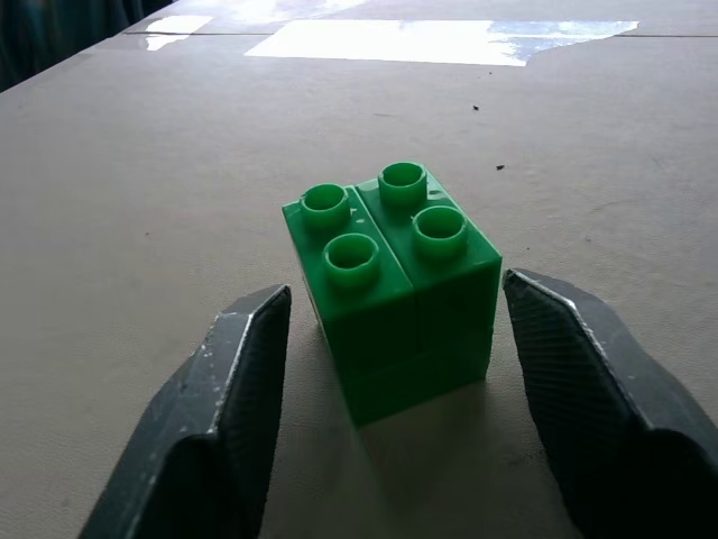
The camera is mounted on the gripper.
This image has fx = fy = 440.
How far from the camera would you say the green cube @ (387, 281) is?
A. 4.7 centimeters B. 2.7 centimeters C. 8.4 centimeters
C.
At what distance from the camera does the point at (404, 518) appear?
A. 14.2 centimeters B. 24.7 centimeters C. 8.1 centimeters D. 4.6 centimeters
C.
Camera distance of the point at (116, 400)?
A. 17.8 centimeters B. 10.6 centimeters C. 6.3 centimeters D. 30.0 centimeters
B.
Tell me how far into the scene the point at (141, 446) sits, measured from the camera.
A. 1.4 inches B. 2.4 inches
B.
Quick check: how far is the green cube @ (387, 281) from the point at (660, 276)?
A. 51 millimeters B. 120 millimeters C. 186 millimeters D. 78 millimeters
D.
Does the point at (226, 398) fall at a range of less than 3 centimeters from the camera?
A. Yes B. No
B.
